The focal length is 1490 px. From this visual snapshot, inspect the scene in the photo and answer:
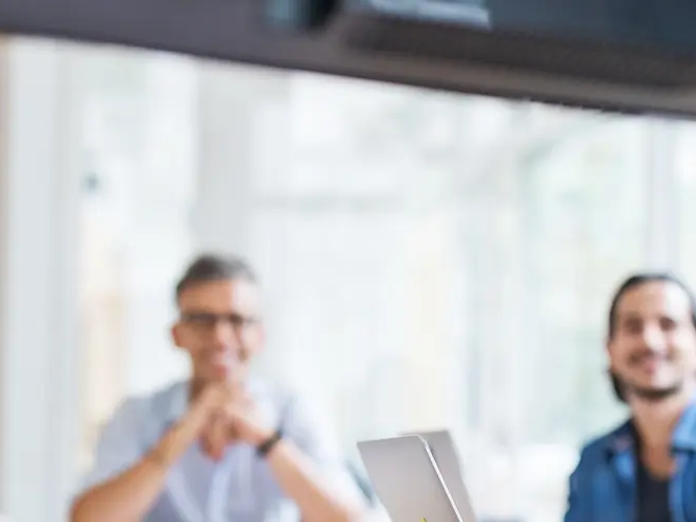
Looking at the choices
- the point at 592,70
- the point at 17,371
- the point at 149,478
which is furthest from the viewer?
the point at 17,371

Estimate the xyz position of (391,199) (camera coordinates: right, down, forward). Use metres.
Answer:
(0.16, -0.23, 5.55)

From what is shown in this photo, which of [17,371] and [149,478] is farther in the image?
[17,371]

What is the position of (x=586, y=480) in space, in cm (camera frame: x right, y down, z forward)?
(45, 41, 278)

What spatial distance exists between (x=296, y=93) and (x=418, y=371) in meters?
1.25

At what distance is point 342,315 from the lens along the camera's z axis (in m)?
5.29

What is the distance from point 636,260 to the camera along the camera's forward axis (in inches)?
191

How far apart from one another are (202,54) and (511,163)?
17.3 feet

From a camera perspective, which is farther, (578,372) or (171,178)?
(578,372)

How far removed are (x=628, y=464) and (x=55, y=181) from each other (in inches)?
79.3

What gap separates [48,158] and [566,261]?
223cm

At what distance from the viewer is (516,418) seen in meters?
5.79

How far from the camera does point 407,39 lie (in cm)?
60

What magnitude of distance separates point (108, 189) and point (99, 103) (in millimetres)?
259

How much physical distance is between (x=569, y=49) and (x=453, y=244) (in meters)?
5.12

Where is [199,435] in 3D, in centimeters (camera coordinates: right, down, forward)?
(-33, 39, 331)

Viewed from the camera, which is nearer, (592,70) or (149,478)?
(592,70)

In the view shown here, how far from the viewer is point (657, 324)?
2.80 metres

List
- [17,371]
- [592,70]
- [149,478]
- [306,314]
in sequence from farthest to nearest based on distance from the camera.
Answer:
[306,314], [17,371], [149,478], [592,70]

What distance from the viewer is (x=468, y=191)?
578 centimetres

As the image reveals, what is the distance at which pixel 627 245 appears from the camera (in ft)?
16.4

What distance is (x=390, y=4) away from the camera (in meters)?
0.57

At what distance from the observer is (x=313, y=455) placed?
131 inches
